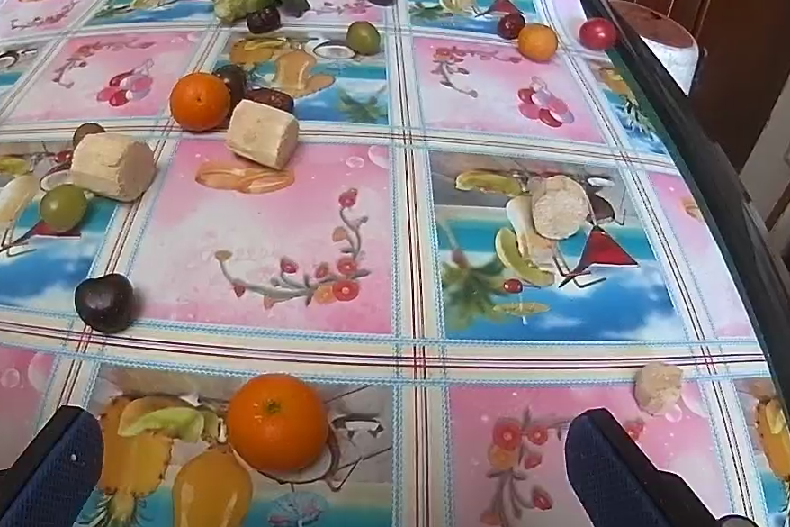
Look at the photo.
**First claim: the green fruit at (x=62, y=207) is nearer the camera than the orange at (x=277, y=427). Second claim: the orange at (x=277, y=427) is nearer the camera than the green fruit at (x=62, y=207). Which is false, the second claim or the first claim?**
the first claim

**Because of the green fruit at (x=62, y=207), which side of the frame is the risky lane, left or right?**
left

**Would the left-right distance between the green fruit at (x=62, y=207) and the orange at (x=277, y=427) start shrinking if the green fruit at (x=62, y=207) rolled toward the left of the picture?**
no

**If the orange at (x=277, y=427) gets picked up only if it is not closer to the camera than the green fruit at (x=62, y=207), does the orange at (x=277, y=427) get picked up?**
no

